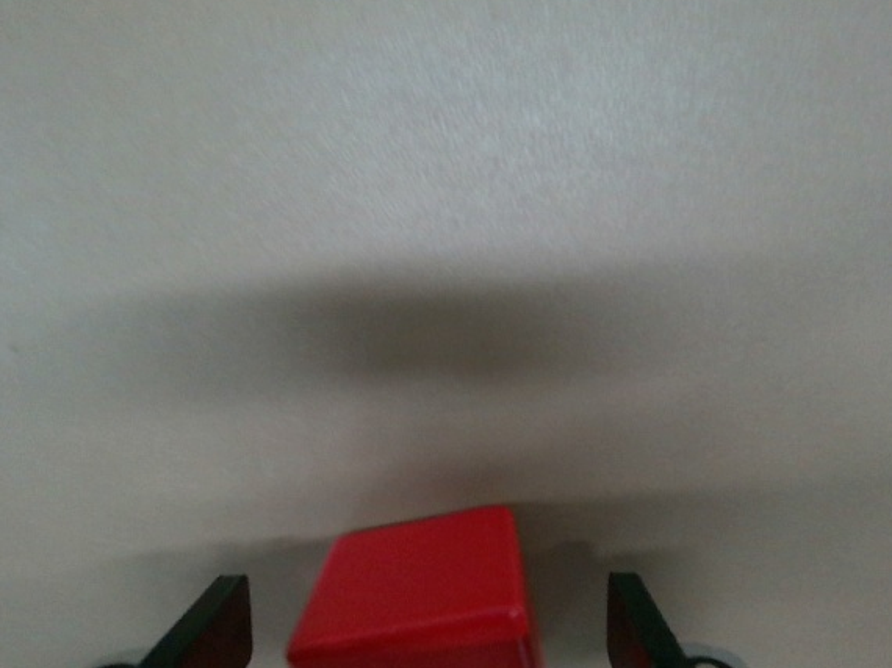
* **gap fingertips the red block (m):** 0.047
